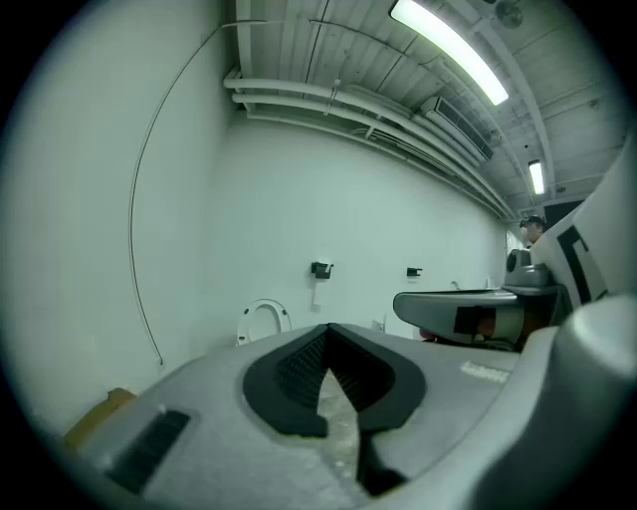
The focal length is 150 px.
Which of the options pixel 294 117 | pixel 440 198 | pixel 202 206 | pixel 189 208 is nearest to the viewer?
pixel 189 208

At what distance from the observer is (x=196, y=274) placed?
1.125 meters

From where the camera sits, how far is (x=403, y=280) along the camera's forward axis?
1.597 m

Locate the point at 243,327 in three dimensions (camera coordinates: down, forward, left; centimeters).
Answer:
(51.3, 91.8, 53.9)

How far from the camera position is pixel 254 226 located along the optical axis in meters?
1.267

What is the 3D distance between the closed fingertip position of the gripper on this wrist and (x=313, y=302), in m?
1.319

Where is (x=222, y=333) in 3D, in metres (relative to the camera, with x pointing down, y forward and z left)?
(0.744, 1.161, 0.918)

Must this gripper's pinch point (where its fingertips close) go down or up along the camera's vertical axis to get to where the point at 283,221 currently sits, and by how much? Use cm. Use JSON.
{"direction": "up", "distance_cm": 34.4}

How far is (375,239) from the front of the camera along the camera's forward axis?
1.526m

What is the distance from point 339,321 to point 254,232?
1.170m

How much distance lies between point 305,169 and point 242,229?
0.836 m

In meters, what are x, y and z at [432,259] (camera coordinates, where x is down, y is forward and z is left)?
(0.078, 1.716, -1.466)

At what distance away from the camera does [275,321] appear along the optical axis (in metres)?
0.998

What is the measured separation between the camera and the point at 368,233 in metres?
1.510

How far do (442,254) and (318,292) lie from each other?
180.9 cm

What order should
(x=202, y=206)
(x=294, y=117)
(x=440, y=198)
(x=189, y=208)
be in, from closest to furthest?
(x=189, y=208)
(x=202, y=206)
(x=294, y=117)
(x=440, y=198)

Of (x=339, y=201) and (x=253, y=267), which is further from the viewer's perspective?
(x=339, y=201)

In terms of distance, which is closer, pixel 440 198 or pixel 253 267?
pixel 253 267

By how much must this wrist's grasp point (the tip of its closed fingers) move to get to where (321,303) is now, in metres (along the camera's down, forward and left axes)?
(0.398, 1.211, -0.002)

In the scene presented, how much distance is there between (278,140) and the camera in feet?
4.351

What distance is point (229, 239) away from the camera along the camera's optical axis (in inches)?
47.82

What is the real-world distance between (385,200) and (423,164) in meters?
0.943

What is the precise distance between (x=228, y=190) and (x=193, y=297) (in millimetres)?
1025

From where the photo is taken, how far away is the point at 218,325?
1.157 metres

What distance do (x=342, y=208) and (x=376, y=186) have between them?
51.8 cm

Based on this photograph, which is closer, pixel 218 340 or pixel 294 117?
pixel 218 340

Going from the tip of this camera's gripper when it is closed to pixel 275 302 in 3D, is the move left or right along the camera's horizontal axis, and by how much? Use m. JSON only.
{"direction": "left", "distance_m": 0.336}
